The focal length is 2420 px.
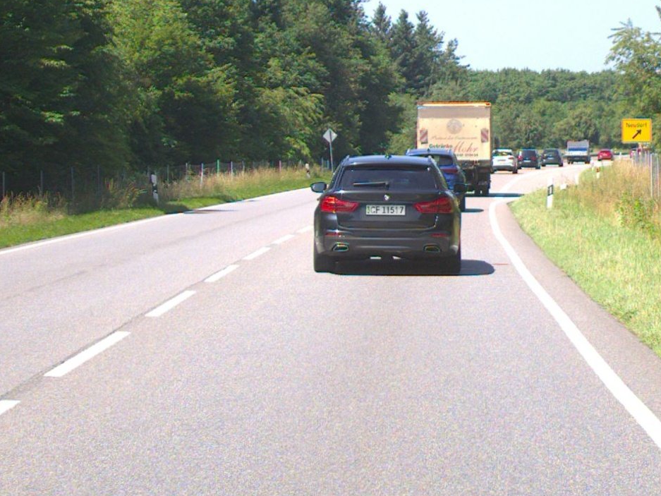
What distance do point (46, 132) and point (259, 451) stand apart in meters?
53.9

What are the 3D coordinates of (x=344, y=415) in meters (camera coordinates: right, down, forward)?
(0.08, 0.96, 14.01)

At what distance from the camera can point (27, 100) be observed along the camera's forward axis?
5917cm

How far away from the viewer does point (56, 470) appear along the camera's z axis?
11545 millimetres

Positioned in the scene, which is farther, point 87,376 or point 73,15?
point 73,15

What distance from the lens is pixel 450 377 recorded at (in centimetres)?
1631

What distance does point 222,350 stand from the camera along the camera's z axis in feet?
60.3

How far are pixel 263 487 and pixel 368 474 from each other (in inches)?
22.9

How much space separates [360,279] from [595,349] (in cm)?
980

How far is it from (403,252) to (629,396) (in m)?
14.0

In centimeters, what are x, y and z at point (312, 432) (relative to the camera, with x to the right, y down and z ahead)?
(-10, 99, 1316)

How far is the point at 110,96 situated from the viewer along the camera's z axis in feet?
246

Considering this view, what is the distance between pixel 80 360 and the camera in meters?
17.6

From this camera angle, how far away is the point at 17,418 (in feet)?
45.3

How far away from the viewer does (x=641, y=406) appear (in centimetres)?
1438

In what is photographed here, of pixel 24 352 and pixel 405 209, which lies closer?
pixel 24 352

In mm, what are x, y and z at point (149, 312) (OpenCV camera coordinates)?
(-1673, 595, 22496)

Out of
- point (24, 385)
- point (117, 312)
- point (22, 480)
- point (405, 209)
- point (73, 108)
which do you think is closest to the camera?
point (22, 480)

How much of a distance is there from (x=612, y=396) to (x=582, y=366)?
2138mm

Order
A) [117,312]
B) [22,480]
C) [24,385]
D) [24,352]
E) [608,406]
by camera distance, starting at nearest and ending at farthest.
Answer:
1. [22,480]
2. [608,406]
3. [24,385]
4. [24,352]
5. [117,312]

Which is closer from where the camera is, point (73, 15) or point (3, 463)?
point (3, 463)

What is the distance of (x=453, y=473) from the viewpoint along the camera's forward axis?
11.4 metres

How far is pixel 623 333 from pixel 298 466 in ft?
29.0
